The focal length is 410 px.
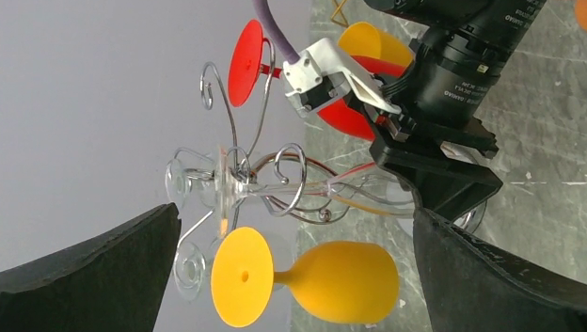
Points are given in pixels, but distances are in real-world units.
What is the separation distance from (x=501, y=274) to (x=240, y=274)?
0.264 meters

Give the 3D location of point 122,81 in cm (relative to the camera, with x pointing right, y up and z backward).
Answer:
(-26.9, 13.4, -65.1)

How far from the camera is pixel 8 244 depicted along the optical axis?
1.846 feet

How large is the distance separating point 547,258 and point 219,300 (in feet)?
1.202

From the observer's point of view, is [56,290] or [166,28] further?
[166,28]

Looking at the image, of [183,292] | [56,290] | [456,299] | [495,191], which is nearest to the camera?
[56,290]

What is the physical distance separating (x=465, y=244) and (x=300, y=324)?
2.419ft

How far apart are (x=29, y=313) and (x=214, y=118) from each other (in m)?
0.680

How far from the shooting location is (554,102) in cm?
45.7

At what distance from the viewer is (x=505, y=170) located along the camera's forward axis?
495mm

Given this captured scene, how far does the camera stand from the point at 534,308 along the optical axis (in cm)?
6.7

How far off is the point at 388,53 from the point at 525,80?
17.1 centimetres

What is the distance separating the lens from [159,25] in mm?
685

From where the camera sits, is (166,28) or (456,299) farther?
(166,28)

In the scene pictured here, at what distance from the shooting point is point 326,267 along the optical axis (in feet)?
1.189

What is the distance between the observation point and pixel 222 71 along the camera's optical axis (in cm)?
74.9

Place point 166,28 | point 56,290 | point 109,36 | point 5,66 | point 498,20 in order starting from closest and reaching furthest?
1. point 56,290
2. point 498,20
3. point 5,66
4. point 109,36
5. point 166,28

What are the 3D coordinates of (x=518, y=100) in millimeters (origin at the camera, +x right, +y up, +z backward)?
(280, 82, -490)

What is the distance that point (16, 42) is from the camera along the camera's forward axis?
57.1 cm

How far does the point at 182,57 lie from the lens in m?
0.706

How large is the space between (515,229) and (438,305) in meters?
0.426

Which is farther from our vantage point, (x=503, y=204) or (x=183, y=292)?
(x=503, y=204)

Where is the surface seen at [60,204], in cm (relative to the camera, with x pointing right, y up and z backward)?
(-33.7, -5.6, -59.9)
